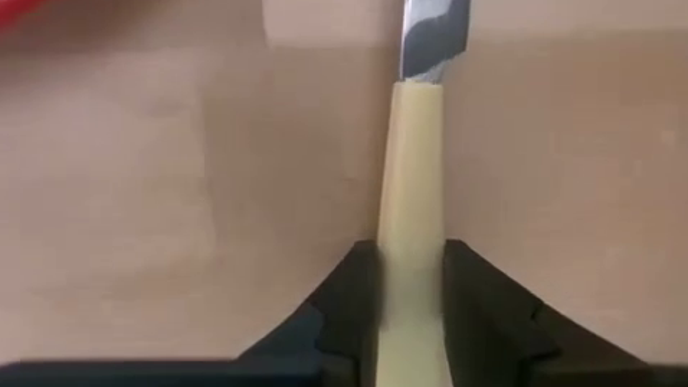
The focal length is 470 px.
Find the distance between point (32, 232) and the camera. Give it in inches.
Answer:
4.1
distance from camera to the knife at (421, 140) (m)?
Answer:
0.108
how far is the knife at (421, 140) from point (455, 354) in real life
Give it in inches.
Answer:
1.9
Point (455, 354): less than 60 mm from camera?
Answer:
no
